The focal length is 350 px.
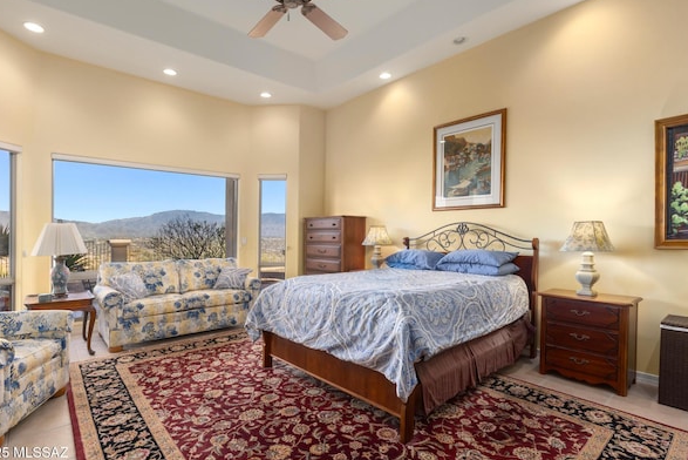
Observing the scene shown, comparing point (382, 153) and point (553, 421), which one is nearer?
point (553, 421)

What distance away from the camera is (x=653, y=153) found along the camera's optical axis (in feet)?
10.2

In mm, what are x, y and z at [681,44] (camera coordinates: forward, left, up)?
(2991, -2848, 1569)

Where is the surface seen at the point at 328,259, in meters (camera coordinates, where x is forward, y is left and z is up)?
(5.74, 0.25, -0.48)

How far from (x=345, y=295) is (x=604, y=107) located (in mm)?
3083

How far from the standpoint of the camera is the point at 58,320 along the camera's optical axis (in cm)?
274

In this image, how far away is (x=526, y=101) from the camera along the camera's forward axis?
3947 millimetres

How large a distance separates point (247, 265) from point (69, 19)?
13.6ft

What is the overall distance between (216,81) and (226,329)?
3673 mm

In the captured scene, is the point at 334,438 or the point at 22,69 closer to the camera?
the point at 334,438

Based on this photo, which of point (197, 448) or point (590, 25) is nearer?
point (197, 448)

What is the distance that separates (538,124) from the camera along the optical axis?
3861mm

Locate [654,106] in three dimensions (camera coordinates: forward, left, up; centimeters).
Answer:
(311, -272, 109)

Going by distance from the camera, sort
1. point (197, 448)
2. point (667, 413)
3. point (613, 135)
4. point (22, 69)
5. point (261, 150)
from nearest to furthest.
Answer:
point (197, 448), point (667, 413), point (613, 135), point (22, 69), point (261, 150)

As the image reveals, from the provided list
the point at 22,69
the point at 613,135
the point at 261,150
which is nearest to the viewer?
the point at 613,135

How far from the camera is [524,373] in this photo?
11.0 ft

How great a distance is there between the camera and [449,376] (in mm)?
2552

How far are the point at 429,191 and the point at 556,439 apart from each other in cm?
324

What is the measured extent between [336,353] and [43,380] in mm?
2076

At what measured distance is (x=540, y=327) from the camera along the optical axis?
11.0ft

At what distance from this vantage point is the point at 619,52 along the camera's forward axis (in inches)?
131

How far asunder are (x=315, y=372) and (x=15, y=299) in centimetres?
407

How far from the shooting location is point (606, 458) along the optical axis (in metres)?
2.10
